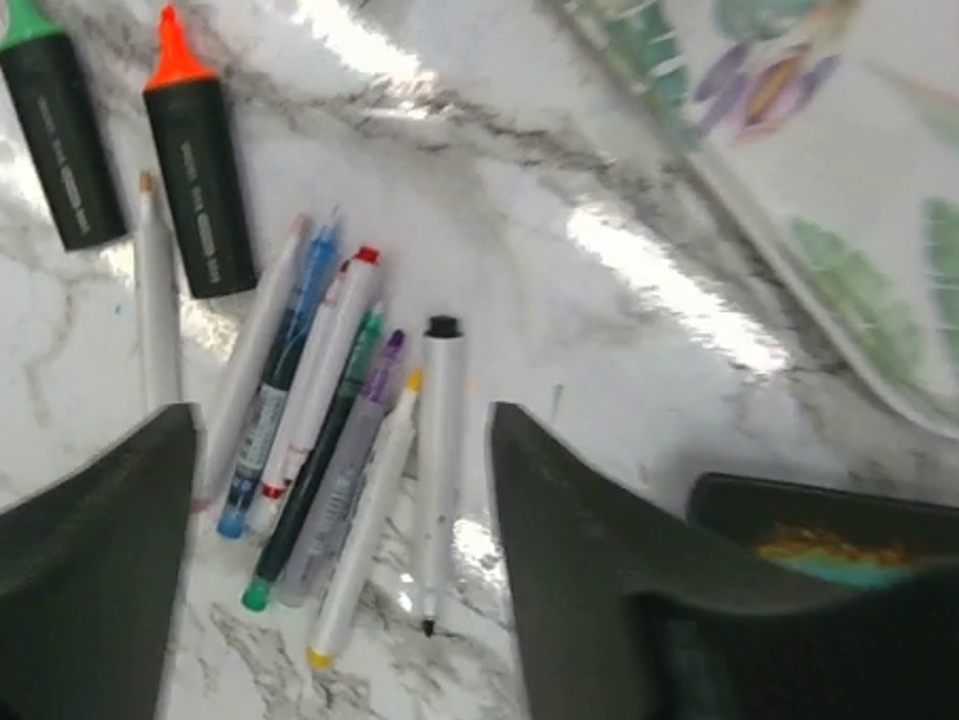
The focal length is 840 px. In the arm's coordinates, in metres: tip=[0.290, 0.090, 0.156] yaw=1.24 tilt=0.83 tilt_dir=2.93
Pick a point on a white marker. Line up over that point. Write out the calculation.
White marker: pixel (228, 410)
Spot straight below the gripper: (415, 351)
Gap right in the picture: about -0.065 m
Gap up in the picture: about -0.019 m
Picture right, in the arm's axes = (cos(yaw), sin(yaw)) = (cos(1.24), sin(1.24)) = (0.325, 0.946)
Picture up, in the arm's axes = (-sin(yaw), cos(yaw)) = (-0.946, 0.325)
Move = gap right * picture right + gap up * picture up = -0.065 * (0.325, 0.946) + (-0.019) * (-0.946, 0.325) = (-0.003, -0.068) m
New position = tip + move = (0.290, 0.090) + (-0.003, -0.068) = (0.287, 0.022) m
Distance to move = sqrt((-0.003)^2 + (-0.068)^2) = 0.068 m
Lined up already (within 0.02 m)? 0.068 >= 0.02, so no
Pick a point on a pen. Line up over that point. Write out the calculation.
Pen: pixel (336, 612)
Spot straight below the gripper: (415, 351)
Gap right in the picture: about -0.028 m
Gap up in the picture: about -0.091 m
Picture right, in the arm's axes = (cos(yaw), sin(yaw)) = (cos(1.24), sin(1.24)) = (0.325, 0.946)
Picture up, in the arm's axes = (-sin(yaw), cos(yaw)) = (-0.946, 0.325)
Move = gap right * picture right + gap up * picture up = -0.028 * (0.325, 0.946) + (-0.091) * (-0.946, 0.325) = (0.077, -0.056) m
New position = tip + move = (0.290, 0.090) + (0.077, -0.056) = (0.367, 0.034) m
Distance to move = sqrt(0.077^2 + (-0.056)^2) = 0.095 m
Lined up already (within 0.02 m)? 0.095 >= 0.02, so no
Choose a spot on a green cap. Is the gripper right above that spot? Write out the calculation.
Green cap: pixel (28, 24)
Spot straight below the gripper: (415, 351)
Gap right in the picture: about -0.130 m
Gap up in the picture: about 0.114 m
Picture right, in the arm's axes = (cos(yaw), sin(yaw)) = (cos(1.24), sin(1.24)) = (0.325, 0.946)
Picture up, in the arm's axes = (-sin(yaw), cos(yaw)) = (-0.946, 0.325)
Move = gap right * picture right + gap up * picture up = -0.130 * (0.325, 0.946) + 0.114 * (-0.946, 0.325) = (-0.150, -0.086) m
New position = tip + move = (0.290, 0.090) + (-0.150, -0.086) = (0.140, 0.004) m
Distance to move = sqrt((-0.150)^2 + (-0.086)^2) = 0.173 m
Lined up (within 0.02 m)? 0.173 >= 0.02, so no
